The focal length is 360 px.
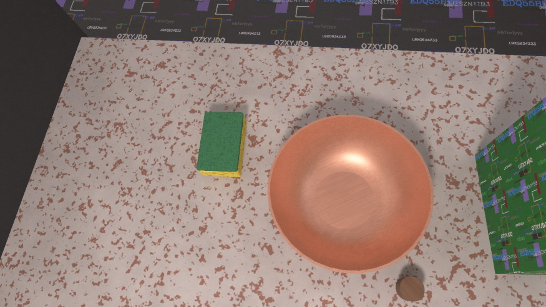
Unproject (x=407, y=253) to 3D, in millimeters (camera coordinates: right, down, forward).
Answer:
(144, 107, 389)

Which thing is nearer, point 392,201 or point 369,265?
point 369,265

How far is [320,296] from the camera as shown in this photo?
0.441 m

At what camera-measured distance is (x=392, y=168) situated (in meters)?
0.463

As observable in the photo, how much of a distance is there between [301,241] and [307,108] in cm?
19.8

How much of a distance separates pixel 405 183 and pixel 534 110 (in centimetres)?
15.4

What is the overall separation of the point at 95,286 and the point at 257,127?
304 mm

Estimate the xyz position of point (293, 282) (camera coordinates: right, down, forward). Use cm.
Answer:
(2.6, 16.0, 45.0)

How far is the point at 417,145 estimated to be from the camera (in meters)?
0.493

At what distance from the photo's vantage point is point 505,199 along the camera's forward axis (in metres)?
0.405

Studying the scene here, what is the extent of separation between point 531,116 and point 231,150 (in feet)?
1.103

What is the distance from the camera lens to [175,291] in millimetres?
461

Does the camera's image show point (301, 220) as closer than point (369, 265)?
No

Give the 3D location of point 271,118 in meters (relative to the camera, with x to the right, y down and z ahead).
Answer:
(-0.002, -0.051, 0.531)

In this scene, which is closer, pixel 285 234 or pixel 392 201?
pixel 285 234

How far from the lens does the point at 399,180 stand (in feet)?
1.497

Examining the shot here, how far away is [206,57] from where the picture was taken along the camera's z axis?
1.906 ft

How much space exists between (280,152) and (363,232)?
14.5 centimetres

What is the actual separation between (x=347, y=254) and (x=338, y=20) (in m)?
1.242

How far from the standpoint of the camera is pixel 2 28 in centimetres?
47.5

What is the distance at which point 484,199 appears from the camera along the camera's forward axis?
45.3cm
